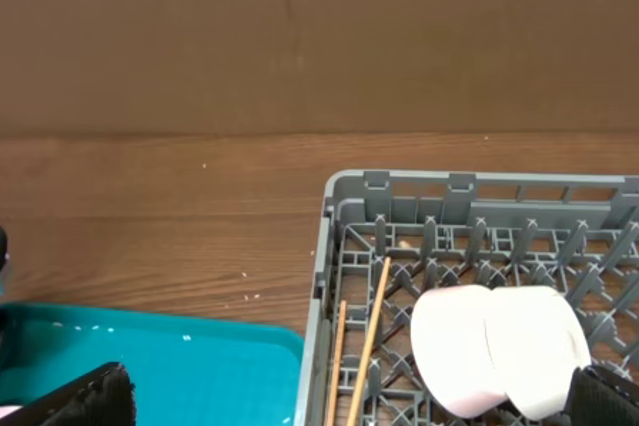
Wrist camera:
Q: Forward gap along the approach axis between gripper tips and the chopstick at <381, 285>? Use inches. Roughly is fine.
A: About 12 inches along the axis.
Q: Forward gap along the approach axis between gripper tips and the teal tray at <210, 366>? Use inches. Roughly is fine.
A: About 12 inches along the axis.
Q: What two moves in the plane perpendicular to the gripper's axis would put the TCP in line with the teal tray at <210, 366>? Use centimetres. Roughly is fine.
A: Shift 15 centimetres left and 28 centimetres down.
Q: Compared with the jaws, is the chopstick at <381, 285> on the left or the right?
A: Right, I think.
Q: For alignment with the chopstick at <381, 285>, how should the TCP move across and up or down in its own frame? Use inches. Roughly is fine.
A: Shift 1 inch right and 7 inches down.
